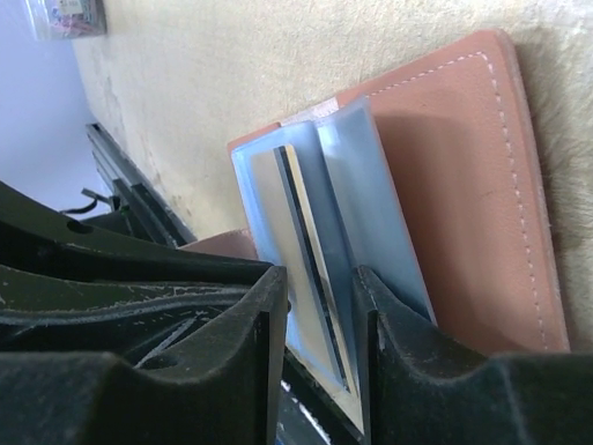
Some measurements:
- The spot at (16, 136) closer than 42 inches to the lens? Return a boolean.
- true
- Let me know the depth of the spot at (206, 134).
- The spot at (206, 134) appears at a camera distance of 10.0 inches.
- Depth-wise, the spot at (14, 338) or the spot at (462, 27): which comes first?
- When the spot at (14, 338) and the spot at (462, 27) are compared by distance to the camera, the closer is the spot at (462, 27).
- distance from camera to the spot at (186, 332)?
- From where the picture was taken, the spot at (186, 332) is about 6.6 inches away.
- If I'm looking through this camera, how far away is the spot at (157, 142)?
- In this image, the depth of the spot at (157, 142) is roughly 14.1 inches.
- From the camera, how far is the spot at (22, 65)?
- The camera is separated from the spot at (22, 65) by 25.0 inches.
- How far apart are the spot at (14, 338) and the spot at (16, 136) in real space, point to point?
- The 3D distance between the spot at (14, 338) and the spot at (16, 136) comes to 24.8 inches.
